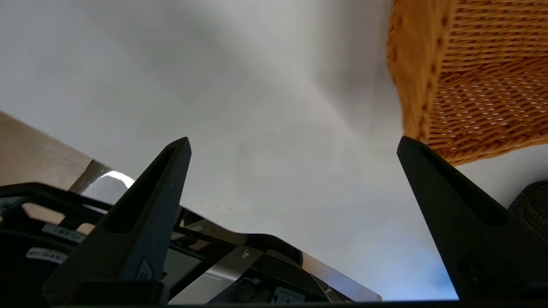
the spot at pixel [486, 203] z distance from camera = 3.2 in.
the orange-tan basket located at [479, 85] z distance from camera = 10.1 in.
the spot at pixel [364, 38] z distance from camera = 9.2 in.
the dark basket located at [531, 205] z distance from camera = 16.8 in.
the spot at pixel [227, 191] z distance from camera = 11.7 in.
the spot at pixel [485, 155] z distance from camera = 8.8 in.
